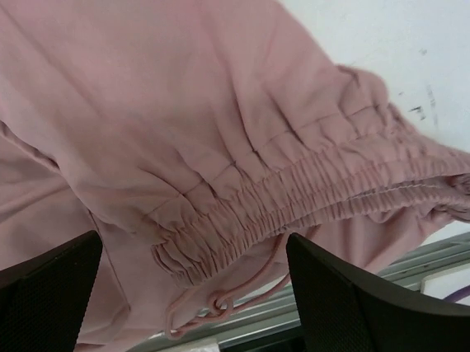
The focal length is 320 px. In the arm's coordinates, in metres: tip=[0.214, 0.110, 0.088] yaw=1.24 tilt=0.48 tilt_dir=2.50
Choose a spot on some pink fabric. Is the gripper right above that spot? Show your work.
Pink fabric: pixel (188, 129)
Where the gripper would land: (182, 191)
Gap right in the image ≈ 0.006 m
Gap up in the image ≈ 0.036 m
Image right, in the arm's axes = (cos(yaw), sin(yaw)) = (cos(1.24), sin(1.24)) = (0.325, 0.946)
Image up, in the arm's axes = (-sin(yaw), cos(yaw)) = (-0.946, 0.325)
Move = gap right × image right + gap up × image up = 0.006 × (0.325, 0.946) + 0.036 × (-0.946, 0.325) = (-0.032, 0.017) m
Target = tip + move = (0.214, 0.110) + (-0.032, 0.017) = (0.182, 0.127) m
Distance to move = √((-0.032)² + 0.017²) = 0.036 m
Lined up (within 0.02 m)? 0.036 ≥ 0.02, so no
